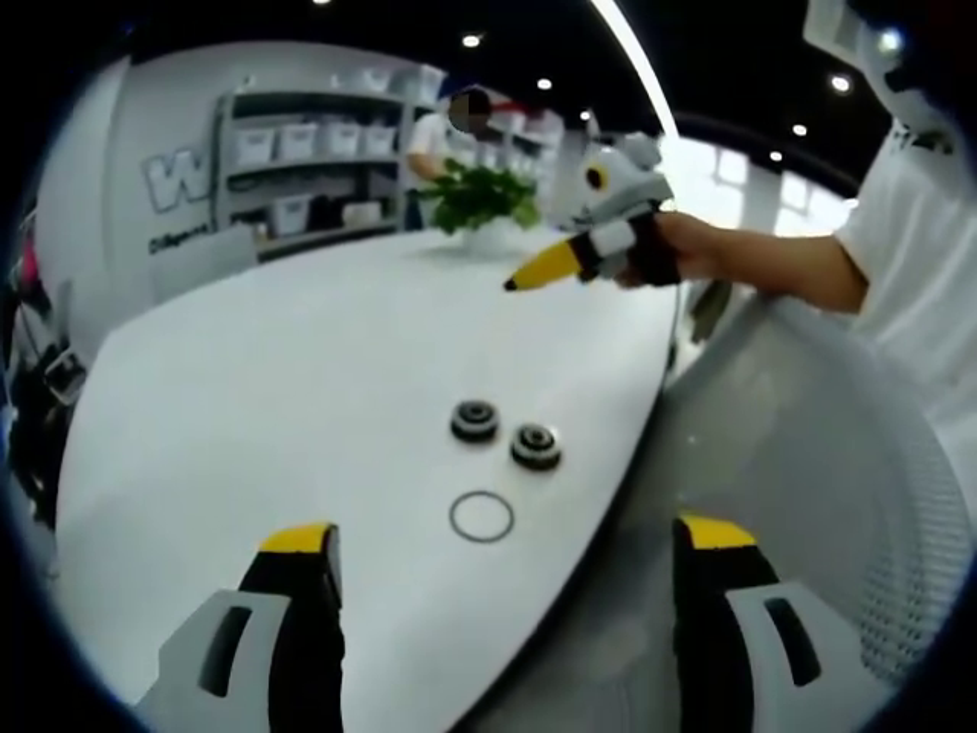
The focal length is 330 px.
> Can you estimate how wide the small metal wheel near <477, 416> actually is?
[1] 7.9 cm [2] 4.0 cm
[2] 4.0 cm
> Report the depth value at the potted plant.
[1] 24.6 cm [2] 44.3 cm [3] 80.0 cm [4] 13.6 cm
[3] 80.0 cm
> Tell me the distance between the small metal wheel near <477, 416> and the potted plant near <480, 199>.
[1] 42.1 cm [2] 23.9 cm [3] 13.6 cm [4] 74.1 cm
[4] 74.1 cm
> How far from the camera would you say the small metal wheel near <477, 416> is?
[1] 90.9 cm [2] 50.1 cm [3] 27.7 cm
[3] 27.7 cm
